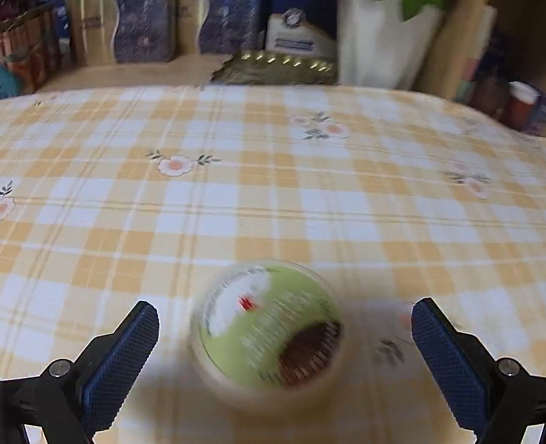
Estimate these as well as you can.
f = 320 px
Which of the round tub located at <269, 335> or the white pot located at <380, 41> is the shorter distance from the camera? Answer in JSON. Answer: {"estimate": "round tub"}
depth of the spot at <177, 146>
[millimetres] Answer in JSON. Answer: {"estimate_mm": 274}
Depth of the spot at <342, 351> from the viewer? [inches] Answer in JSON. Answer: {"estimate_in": 5.5}
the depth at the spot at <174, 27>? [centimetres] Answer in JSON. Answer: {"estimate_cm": 50.6}
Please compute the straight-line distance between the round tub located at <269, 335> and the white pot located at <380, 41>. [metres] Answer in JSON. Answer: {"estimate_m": 0.429}
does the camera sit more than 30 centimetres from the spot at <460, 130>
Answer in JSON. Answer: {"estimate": true}
